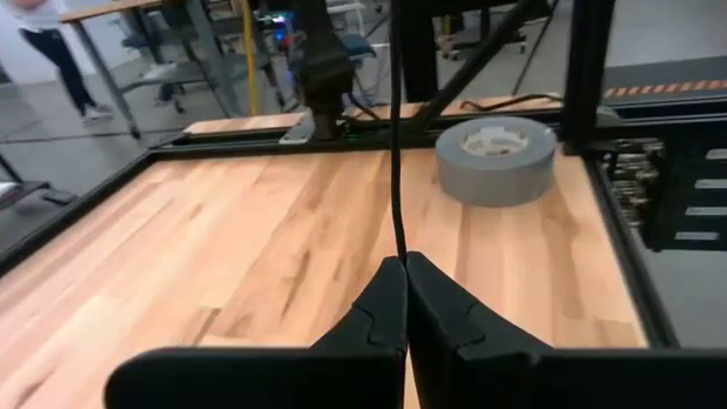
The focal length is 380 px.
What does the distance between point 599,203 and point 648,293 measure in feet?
0.42

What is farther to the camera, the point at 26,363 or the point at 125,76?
the point at 125,76

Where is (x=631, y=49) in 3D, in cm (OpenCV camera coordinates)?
(190.2, -109.7, 267.6)

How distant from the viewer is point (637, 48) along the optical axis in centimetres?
267.7

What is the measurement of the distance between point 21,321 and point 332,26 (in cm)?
52.8

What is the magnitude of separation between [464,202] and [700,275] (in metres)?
1.20

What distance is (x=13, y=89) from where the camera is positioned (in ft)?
17.49

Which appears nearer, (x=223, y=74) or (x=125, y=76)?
(x=223, y=74)

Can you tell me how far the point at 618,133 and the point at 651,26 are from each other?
346.1cm

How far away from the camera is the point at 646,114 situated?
51.9 cm

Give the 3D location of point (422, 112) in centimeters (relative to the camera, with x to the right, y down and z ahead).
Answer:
(8.7, -13.7, 56.8)

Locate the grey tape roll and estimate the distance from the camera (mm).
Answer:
(496,159), 432 mm

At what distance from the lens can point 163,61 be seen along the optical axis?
353.7 cm

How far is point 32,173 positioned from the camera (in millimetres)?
3069

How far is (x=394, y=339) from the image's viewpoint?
0.06m

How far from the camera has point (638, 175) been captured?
52.8 cm

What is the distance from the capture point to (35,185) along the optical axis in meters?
2.54

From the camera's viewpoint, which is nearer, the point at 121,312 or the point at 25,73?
the point at 121,312
